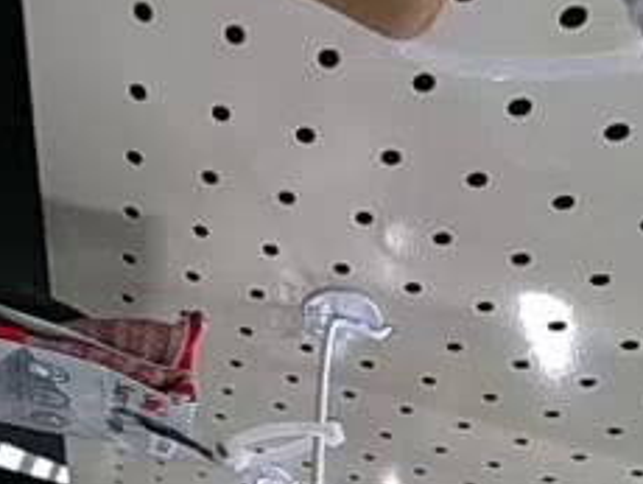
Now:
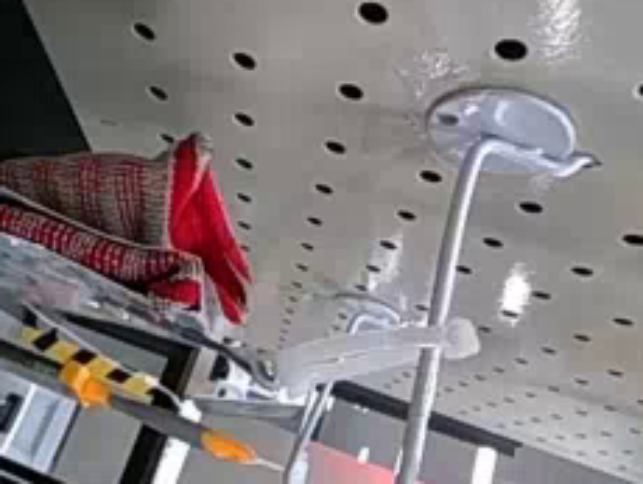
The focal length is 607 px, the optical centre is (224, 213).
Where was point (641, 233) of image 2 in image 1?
[431, 375]
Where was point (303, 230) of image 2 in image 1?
[218, 400]
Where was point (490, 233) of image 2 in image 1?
[346, 387]
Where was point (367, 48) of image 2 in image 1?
[267, 270]
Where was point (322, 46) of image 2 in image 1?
[242, 267]
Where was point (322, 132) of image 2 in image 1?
[238, 321]
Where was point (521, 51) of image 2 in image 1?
[347, 269]
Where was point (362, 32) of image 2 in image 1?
[264, 261]
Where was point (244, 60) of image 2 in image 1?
[192, 276]
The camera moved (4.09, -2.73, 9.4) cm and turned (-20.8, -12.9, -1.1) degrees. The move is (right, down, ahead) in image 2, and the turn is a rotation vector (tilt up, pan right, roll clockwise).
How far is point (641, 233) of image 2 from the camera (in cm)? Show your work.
In image 1: (431, 375)
Lens distortion: small
With the camera's turn undone = (431, 375) rotated by (20.8, 12.9, 1.1) degrees = (589, 161)
Disparity in y = 161 - 233 = -72 px
Pixels from centre = 161 - 213 = -52 px
Depth = (focal length * move down - pixels from centre * move ahead) / disparity = (607 * (-2.73) - (-52) * 9.4) / (-72) = (-1657.11 - (-488.8)) / (-72) = -1168.31 / (-72) = 16.2 cm
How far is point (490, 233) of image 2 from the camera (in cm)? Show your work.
In image 1: (346, 387)
Lens distortion: small
With the camera's turn undone = (346, 387) rotated by (20.8, 12.9, 1.1) degrees = (490, 169)
Disparity in y = 169 - 233 = -64 px
Pixels from centre = 169 - 213 = -44 px
Depth = (focal length * move down - pixels from centre * move ahead) / disparity = (607 * (-2.73) - (-44) * 9.4) / (-64) = (-1657.11 - (-413.6)) / (-64) = -1243.51 / (-64) = 19.4 cm
